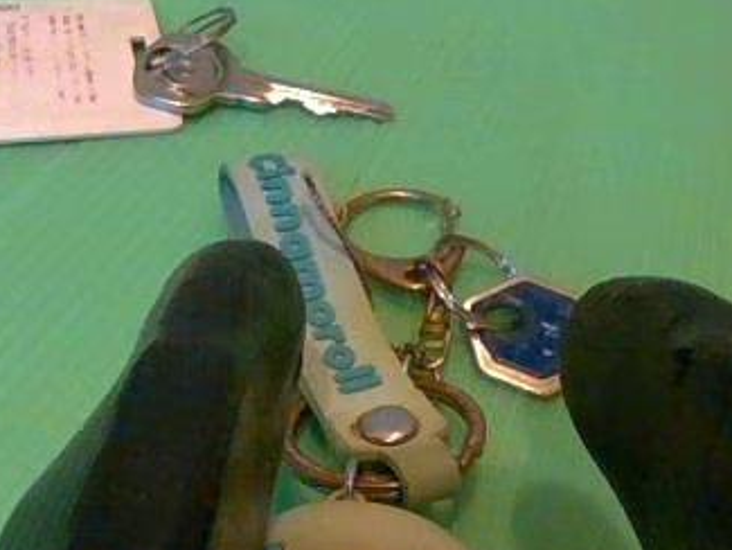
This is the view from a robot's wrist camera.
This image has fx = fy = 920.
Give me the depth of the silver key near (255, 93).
~17.1 cm
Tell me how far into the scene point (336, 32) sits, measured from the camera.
~19.4 cm
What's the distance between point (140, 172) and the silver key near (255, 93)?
~2.9 cm
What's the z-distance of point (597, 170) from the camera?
~16.3 cm
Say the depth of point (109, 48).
~18.1 cm
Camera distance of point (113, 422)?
~7.0 cm
